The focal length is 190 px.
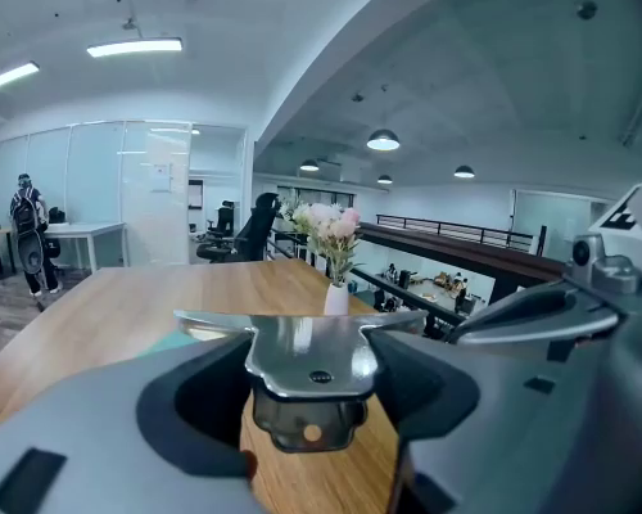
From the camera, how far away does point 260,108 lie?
2.496 meters

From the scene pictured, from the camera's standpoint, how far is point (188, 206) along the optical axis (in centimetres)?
257.3

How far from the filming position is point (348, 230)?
0.386 metres

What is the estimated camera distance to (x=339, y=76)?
7.138 feet

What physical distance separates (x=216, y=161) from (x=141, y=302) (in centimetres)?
422.8

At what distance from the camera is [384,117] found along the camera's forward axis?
3.218 m

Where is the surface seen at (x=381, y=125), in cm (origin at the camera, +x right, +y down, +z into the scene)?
(136.5, -280.1, 353.9)

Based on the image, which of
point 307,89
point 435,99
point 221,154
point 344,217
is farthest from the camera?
point 221,154

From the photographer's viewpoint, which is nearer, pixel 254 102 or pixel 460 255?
pixel 460 255

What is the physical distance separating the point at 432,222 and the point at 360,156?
2909 mm

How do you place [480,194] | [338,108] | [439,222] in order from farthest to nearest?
[439,222] > [480,194] > [338,108]

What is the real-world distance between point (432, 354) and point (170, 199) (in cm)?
342.4

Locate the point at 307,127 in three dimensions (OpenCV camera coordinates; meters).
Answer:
(-0.276, -2.956, 3.849)

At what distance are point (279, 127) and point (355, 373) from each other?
9.000ft

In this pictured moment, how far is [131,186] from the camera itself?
6.633ft

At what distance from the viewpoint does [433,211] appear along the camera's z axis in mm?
5250

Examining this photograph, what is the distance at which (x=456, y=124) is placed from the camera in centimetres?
294.7

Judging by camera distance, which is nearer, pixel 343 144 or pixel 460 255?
pixel 460 255

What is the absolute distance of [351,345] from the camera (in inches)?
3.98

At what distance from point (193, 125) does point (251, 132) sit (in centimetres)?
95.1

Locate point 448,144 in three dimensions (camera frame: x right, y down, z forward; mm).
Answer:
(3200, -2670, 3845)

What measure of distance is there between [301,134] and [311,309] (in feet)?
15.661

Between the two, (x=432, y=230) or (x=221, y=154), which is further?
(x=432, y=230)
